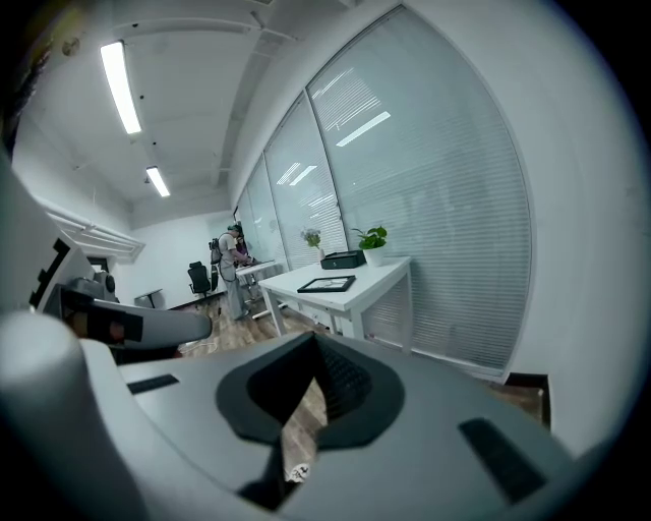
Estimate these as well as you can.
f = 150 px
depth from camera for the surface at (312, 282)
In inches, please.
26.8 in.
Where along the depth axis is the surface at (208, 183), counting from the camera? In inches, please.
141.8 in.
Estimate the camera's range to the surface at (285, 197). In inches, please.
65.7 in.
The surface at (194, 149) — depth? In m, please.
2.132 m.
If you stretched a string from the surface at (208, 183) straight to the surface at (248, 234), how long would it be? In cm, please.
237.1 cm.
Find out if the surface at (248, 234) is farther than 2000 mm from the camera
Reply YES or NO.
YES.
